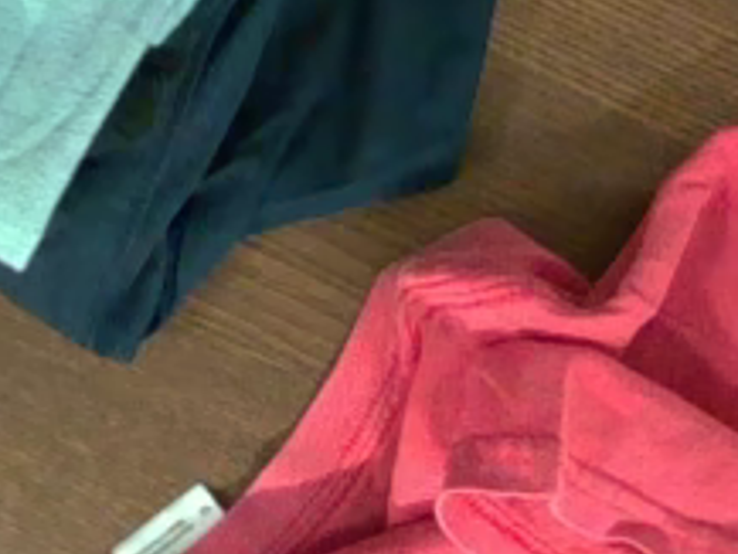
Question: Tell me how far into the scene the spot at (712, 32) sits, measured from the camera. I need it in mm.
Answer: 314 mm

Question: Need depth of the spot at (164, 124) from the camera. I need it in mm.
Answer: 268 mm

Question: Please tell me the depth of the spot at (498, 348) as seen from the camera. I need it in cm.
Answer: 27.0 cm

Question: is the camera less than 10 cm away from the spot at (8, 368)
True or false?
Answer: false

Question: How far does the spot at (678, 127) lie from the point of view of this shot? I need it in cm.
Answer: 31.3 cm

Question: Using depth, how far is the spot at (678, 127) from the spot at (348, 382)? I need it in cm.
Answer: 11.5 cm

